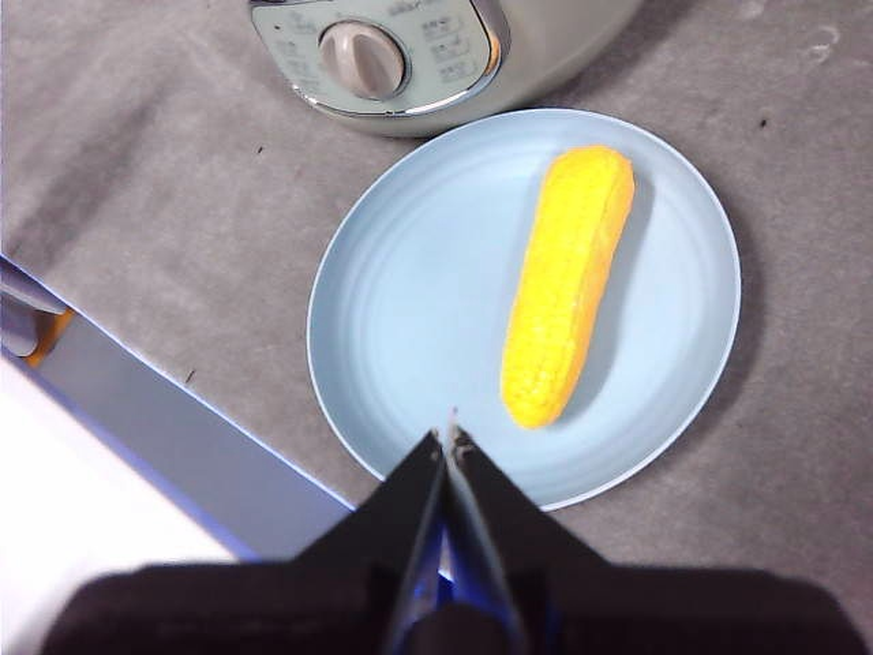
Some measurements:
Prompt: If the photo were rotated a quarter turn clockwise, would the corn end up nearer the bottom or top? Answer in JSON.
Response: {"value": "bottom"}

Prompt: Does a rightward nudge carry the corn away from the centre or toward the centre of the image? Answer in JSON.
Response: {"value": "away from the centre"}

